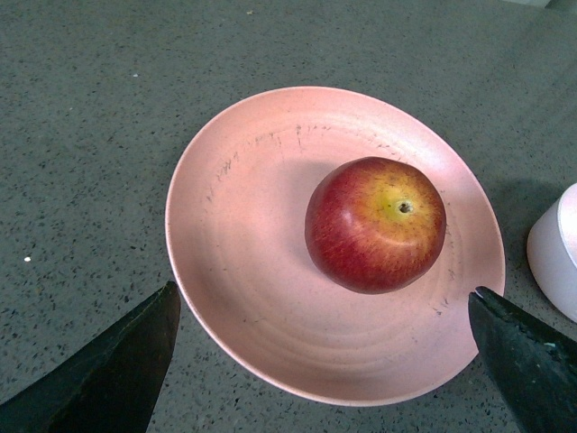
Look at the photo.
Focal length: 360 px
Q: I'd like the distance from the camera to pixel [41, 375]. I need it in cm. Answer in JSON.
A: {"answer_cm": 17.9}
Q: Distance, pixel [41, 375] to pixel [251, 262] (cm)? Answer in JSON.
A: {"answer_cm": 12.4}
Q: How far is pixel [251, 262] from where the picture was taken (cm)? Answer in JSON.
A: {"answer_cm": 23.0}
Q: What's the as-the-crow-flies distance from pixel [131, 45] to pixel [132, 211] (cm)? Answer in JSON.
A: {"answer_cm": 16.9}
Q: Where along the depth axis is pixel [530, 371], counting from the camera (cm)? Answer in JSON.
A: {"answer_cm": 7.8}
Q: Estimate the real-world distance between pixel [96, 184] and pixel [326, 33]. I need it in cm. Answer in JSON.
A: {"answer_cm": 27.8}
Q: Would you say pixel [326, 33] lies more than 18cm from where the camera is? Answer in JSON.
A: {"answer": true}
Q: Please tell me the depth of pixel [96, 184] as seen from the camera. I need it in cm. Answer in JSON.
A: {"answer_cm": 23.8}
